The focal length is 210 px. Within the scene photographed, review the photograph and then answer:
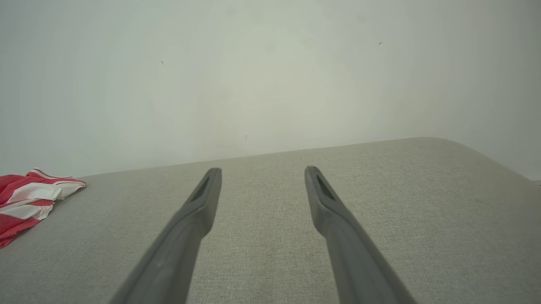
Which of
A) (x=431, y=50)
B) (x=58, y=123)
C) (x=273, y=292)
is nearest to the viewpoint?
(x=273, y=292)

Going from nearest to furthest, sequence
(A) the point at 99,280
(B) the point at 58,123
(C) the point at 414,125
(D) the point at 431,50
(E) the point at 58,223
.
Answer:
1. (A) the point at 99,280
2. (E) the point at 58,223
3. (D) the point at 431,50
4. (C) the point at 414,125
5. (B) the point at 58,123

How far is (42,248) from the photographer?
11.76 inches

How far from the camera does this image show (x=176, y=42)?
53.5cm

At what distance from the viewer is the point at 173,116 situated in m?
0.620

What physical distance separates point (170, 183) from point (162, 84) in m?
0.338

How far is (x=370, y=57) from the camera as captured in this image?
517 millimetres

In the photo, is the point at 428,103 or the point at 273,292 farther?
the point at 428,103

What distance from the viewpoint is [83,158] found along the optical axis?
0.708 m

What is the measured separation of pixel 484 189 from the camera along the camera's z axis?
0.275 meters

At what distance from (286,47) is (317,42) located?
0.078 metres

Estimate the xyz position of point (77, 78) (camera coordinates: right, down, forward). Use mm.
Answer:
(-580, -267, 591)

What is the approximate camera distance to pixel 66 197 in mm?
440

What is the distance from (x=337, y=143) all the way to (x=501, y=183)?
0.378 metres

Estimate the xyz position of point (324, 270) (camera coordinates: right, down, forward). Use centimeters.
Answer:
(5.5, 10.5, 20.9)

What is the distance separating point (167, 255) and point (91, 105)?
31.43 inches

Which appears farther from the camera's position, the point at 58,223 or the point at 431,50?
the point at 431,50

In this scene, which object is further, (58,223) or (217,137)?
(217,137)

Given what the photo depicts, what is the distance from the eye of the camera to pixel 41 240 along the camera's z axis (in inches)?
12.42

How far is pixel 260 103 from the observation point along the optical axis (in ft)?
1.926

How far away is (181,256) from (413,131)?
2.283 ft

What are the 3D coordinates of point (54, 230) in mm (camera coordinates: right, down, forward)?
(-369, 107, 333)

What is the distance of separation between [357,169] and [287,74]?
33.6 cm
